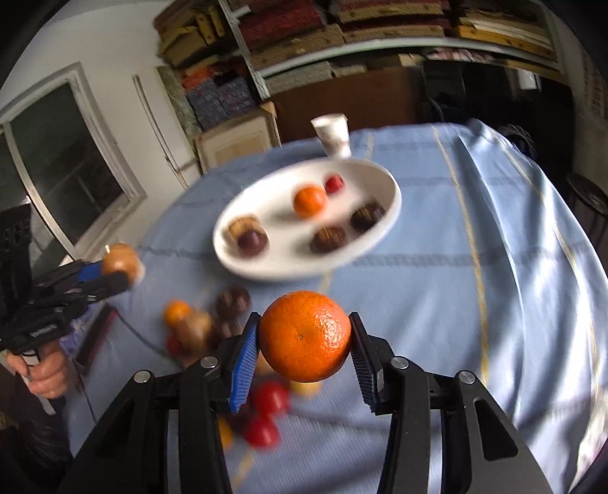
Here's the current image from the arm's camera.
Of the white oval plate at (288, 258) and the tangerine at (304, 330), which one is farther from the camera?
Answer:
the white oval plate
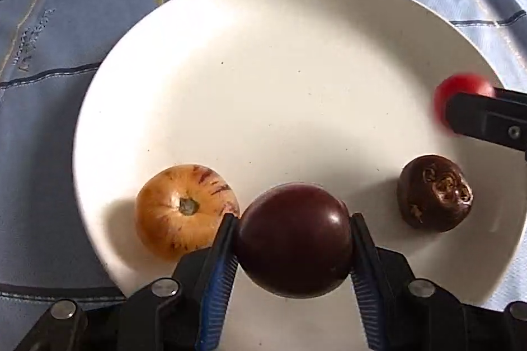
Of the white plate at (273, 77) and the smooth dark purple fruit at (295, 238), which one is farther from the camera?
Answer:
the white plate
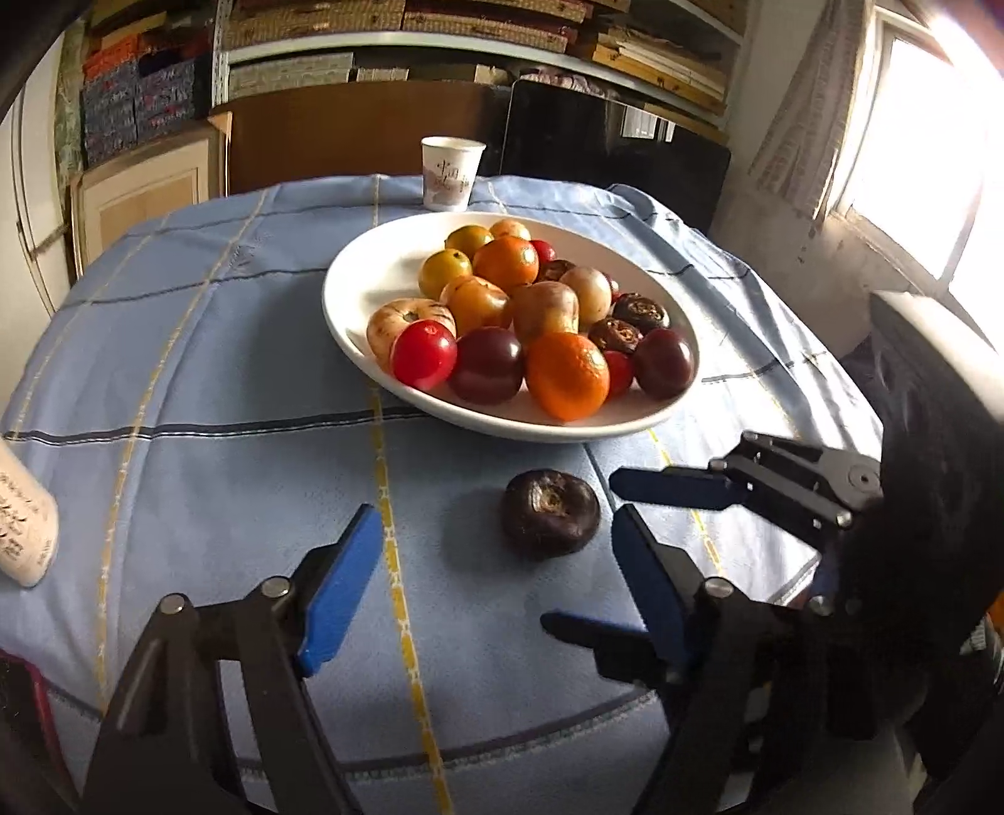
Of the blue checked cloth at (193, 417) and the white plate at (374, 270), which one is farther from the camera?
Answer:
the white plate
